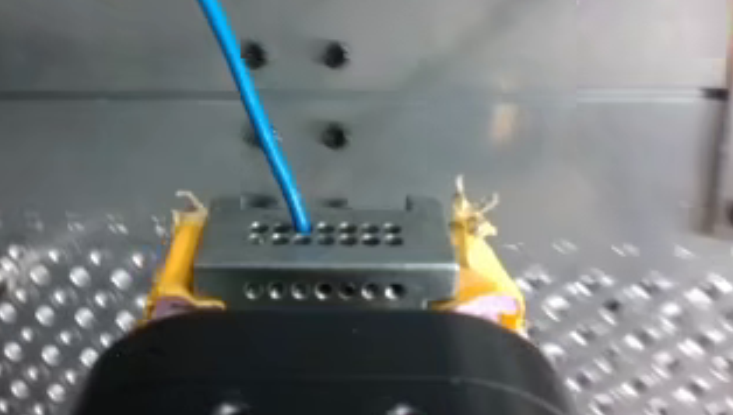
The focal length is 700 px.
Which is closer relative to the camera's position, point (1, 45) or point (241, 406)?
point (241, 406)

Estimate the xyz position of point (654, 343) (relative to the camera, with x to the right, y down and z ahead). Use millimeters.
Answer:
(107, 51, 269)

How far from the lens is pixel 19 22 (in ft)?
0.900

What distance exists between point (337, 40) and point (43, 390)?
8.47 inches

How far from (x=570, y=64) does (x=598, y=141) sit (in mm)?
29

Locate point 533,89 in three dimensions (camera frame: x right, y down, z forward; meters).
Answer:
(0.057, -0.041, 0.246)

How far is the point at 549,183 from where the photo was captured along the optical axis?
25.6 cm

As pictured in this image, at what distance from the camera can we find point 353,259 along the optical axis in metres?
0.111

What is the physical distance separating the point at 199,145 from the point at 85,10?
0.222ft

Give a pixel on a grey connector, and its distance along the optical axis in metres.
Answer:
(320, 248), 0.113 metres

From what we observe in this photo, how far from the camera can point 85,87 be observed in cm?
27.7

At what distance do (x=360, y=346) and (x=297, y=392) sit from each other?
0.011 metres

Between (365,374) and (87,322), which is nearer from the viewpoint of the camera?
(365,374)

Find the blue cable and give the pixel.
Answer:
[232, 59]

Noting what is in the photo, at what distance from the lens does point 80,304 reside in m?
0.307

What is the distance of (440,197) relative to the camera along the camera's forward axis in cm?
26.4

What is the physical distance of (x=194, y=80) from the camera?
0.876 ft

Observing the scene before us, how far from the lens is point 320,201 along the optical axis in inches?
10.72
